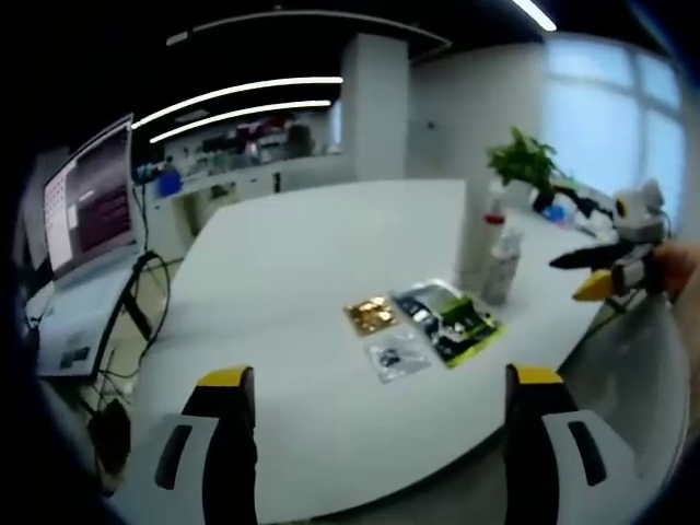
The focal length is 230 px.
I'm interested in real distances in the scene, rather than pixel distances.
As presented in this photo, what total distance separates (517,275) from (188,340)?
0.620 m

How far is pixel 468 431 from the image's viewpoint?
0.584 feet

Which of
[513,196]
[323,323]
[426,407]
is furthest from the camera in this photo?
[513,196]

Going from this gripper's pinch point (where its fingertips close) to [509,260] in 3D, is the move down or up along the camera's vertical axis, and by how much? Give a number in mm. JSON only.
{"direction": "up", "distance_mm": 63}

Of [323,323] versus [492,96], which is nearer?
[323,323]

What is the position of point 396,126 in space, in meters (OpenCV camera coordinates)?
(0.307, -1.820, 2.554)

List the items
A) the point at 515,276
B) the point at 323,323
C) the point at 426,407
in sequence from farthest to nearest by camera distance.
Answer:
the point at 515,276
the point at 323,323
the point at 426,407

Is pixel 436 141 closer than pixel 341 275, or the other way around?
pixel 341 275

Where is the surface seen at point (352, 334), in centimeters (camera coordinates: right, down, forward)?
(-2.6, 8.7, 30.3)

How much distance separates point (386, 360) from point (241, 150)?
4.951 m

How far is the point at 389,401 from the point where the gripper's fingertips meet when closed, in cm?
13.1

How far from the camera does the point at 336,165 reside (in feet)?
4.046

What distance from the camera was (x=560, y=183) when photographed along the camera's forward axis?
0.811 meters

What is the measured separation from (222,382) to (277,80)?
16.419 ft

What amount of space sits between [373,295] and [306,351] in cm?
14.4

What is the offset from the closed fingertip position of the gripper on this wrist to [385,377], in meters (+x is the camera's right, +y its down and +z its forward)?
(0.017, 0.073, 0.119)

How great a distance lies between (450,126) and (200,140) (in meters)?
4.658

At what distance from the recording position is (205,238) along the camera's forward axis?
594 millimetres

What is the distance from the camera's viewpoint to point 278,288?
0.388 metres

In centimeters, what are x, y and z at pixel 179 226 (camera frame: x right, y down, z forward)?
(-208.4, -45.5, 183.6)

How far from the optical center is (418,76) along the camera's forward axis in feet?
8.465

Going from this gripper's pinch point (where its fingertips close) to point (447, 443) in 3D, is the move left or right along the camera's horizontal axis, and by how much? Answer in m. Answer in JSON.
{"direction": "right", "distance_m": 0.076}

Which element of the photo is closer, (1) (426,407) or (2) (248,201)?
(1) (426,407)

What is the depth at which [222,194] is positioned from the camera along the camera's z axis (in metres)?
2.691

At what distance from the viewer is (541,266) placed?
0.453 metres

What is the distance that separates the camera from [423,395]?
222 mm

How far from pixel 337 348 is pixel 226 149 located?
497.0 centimetres
